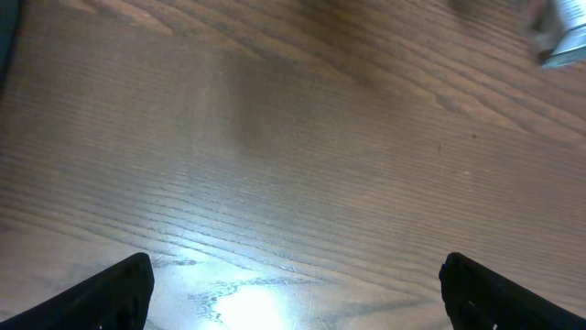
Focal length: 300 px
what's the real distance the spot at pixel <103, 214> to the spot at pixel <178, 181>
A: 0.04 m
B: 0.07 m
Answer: B
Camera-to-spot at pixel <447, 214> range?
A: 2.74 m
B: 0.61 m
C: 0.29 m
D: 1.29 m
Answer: C
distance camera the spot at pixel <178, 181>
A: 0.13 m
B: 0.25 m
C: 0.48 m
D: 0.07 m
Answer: B
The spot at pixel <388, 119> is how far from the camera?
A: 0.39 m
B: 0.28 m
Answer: B
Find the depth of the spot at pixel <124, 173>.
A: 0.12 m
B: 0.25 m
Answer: B
